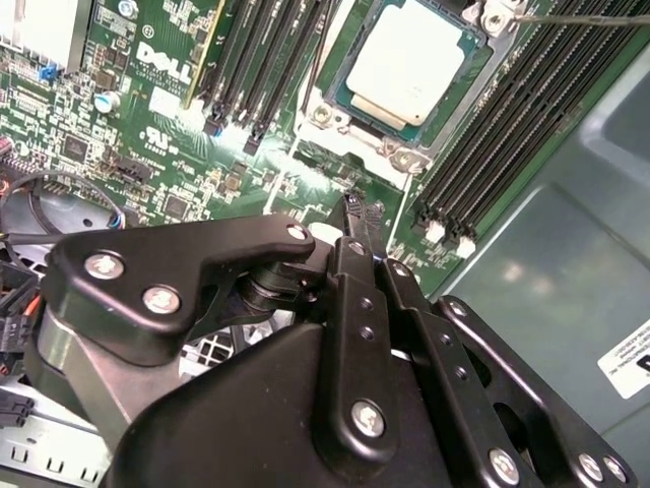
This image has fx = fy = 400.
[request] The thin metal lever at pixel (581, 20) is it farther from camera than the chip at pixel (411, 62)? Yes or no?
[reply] No.
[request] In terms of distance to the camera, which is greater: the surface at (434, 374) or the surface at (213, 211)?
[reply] That's the surface at (213, 211).
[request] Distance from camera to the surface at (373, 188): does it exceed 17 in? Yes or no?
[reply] No.
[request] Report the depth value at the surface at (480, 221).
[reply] Estimated at 8.8 in.
